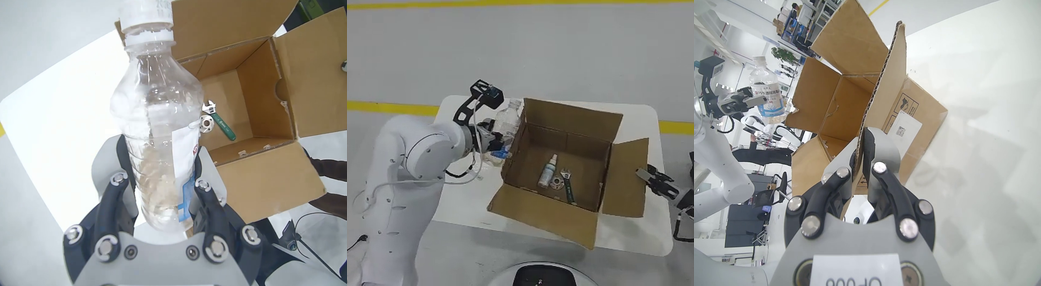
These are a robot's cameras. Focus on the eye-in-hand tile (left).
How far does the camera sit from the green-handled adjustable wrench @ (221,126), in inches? 17.6 in
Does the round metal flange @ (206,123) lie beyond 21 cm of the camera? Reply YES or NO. YES
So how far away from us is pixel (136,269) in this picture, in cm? 5.1 cm
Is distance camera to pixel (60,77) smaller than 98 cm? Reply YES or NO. YES
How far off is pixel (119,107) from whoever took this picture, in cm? 9.0 cm
